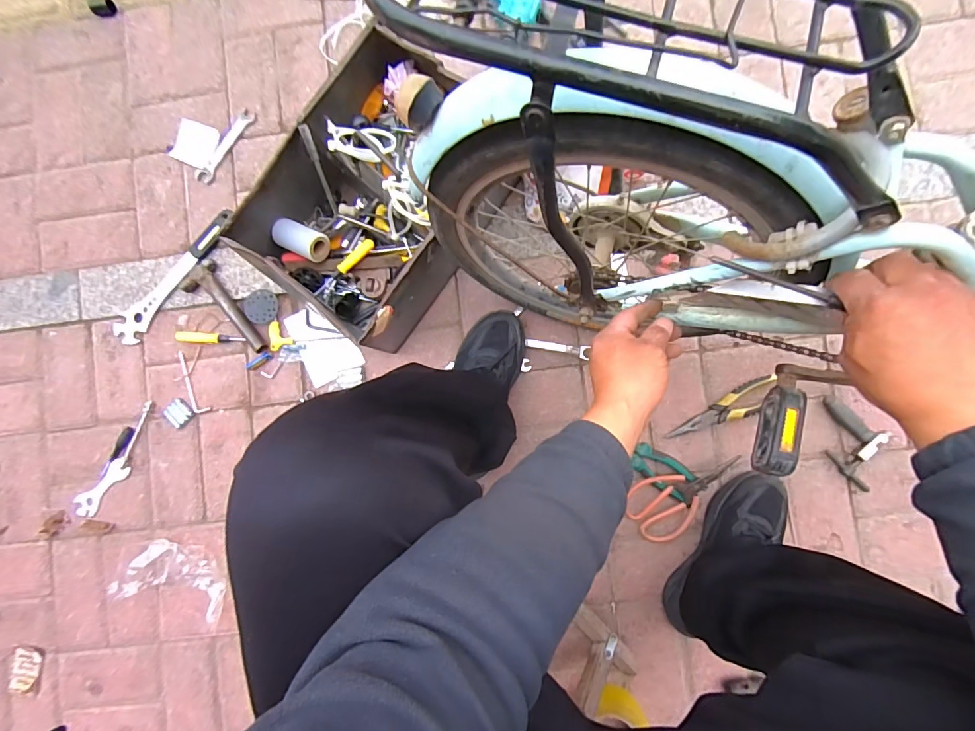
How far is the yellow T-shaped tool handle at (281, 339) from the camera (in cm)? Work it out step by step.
Opposite edges: (276, 320), (276, 352)
Physical size across the line of sight ≈ 5.8 cm
Size in pixels = 352 - 320 = 32 px
Focal length ≈ 420 px
Distance from the camera = focal length × physical size / size in pixels = 420 × 5.8 / 32 = 76.1 cm
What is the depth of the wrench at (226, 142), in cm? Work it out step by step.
Opposite edges: (251, 112), (199, 182)
Physical size across the line of sight ≈ 16.1 cm
Size in pixels = √((251 - 199)² + (182 - 112)²) = 87 px
Distance from the camera = focal length × physical size / size in pixels = 420 × 16.1 / 87 = 77.7 cm
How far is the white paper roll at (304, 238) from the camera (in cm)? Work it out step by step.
Opposite edges: (271, 227), (329, 254)
Physical size across the line of sight ≈ 10.7 cm
Size in pixels = √((329 - 271)² + (254 - 227)²) = 64 px
Distance from the camera = focal length × physical size / size in pixels = 420 × 10.7 / 64 = 70.2 cm
